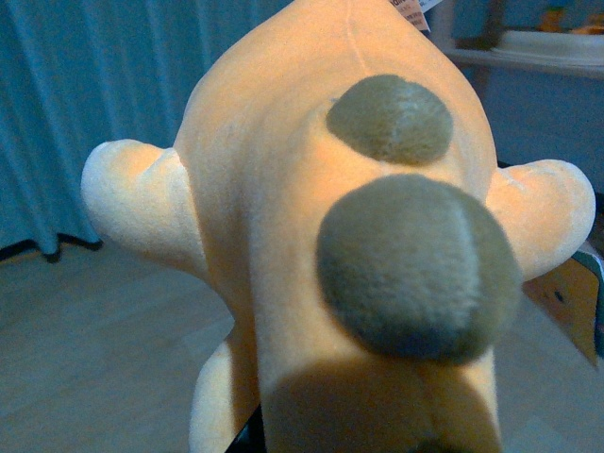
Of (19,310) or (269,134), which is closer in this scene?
(269,134)

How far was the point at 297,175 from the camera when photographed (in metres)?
0.07

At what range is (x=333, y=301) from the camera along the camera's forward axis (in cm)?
5.6

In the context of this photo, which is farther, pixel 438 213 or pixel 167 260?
pixel 167 260

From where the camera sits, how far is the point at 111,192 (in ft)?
0.37

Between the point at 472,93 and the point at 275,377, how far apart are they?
0.11 metres

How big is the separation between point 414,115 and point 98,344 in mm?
892

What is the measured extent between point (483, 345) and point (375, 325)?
1.4 centimetres

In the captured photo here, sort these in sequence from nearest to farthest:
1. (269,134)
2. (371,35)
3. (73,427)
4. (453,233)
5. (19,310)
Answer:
1. (453,233)
2. (269,134)
3. (371,35)
4. (73,427)
5. (19,310)

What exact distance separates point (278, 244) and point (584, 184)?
0.12 m

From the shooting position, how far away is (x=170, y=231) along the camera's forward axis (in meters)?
0.11

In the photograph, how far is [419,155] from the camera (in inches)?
2.43

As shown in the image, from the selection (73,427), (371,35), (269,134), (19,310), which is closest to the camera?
(269,134)

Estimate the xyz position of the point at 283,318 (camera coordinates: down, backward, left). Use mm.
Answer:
(15, -63, 3)

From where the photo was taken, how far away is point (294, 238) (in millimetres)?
63

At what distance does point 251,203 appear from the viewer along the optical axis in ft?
0.26

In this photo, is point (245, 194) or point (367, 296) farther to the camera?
point (245, 194)

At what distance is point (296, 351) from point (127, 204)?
78 mm

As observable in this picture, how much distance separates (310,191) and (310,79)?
4.2 cm

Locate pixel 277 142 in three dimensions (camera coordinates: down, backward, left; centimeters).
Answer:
(-1.8, -7.6, 0.5)

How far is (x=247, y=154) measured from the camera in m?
0.09

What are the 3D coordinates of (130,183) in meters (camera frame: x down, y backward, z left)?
(-0.014, -0.113, 0.052)

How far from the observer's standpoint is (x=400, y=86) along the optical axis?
0.204 feet
